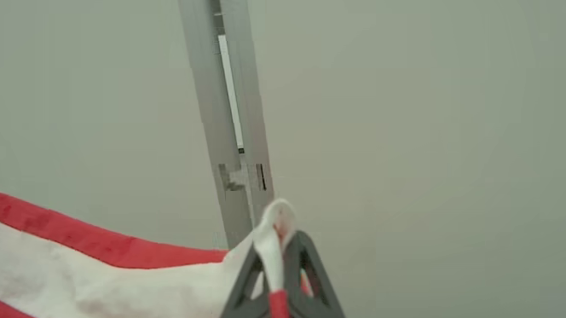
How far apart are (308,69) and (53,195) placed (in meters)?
0.416

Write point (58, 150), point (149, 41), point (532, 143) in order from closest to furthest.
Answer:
point (532, 143)
point (149, 41)
point (58, 150)

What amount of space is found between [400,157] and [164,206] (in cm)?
32.4

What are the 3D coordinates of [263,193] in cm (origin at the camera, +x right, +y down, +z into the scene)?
(-2.5, 4.6, 54.8)

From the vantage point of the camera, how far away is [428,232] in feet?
1.728

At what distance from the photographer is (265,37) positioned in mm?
502

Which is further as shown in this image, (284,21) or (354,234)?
(354,234)

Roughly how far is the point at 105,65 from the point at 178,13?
119 mm

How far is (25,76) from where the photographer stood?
1.856ft

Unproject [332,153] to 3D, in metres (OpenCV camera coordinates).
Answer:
(0.060, -0.005, 0.521)

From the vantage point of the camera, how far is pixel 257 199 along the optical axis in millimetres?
552

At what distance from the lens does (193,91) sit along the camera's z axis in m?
0.537

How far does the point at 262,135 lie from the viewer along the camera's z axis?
0.530 metres

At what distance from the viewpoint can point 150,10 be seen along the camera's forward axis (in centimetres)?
52.0

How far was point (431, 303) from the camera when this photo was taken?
55.1 cm

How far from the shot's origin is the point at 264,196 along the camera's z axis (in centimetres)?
54.9

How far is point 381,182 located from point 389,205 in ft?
0.109

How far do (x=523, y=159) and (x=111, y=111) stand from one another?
1.678 ft

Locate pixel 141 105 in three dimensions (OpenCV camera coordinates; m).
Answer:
(-0.185, -0.069, 0.552)

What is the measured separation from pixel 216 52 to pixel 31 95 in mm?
273

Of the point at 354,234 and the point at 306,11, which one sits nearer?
the point at 306,11

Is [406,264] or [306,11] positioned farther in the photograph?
[406,264]

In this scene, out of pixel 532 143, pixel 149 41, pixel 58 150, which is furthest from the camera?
pixel 58 150
